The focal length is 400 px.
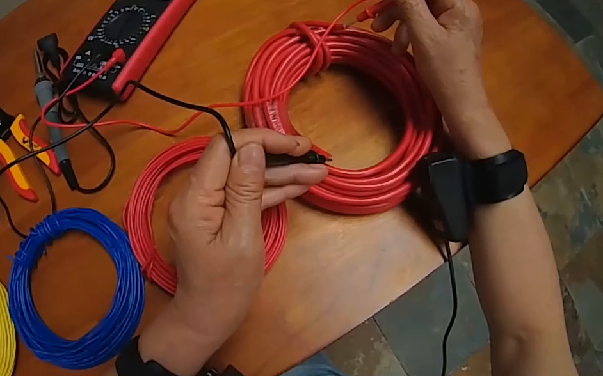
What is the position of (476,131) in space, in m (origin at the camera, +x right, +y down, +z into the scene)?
(0.134, -0.044, 0.277)

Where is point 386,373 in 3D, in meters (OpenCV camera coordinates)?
(0.243, 0.492, 0.965)

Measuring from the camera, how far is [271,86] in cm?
32.8

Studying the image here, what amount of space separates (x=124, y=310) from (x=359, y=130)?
0.255 metres

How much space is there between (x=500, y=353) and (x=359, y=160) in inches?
8.52

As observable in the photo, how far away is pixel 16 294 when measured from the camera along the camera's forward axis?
27.5 cm

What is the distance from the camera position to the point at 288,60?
0.336 m

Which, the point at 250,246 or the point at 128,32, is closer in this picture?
the point at 250,246

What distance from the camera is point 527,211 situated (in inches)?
10.89

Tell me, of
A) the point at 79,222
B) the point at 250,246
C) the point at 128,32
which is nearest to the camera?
the point at 250,246

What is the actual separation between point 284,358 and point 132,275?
0.139m

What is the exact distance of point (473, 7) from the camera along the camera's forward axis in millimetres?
255

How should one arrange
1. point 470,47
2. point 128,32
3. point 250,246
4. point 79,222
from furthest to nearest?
point 128,32
point 79,222
point 470,47
point 250,246

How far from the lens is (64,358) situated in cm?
25.4

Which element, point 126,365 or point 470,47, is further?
point 470,47

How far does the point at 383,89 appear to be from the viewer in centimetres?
37.9

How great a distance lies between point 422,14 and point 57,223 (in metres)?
0.344

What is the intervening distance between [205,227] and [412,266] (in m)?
0.186

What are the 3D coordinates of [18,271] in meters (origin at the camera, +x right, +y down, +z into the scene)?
(-0.255, 0.073, 0.284)

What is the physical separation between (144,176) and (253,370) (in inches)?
7.15

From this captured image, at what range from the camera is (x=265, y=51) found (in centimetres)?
34.4

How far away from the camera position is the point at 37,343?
26.3 cm
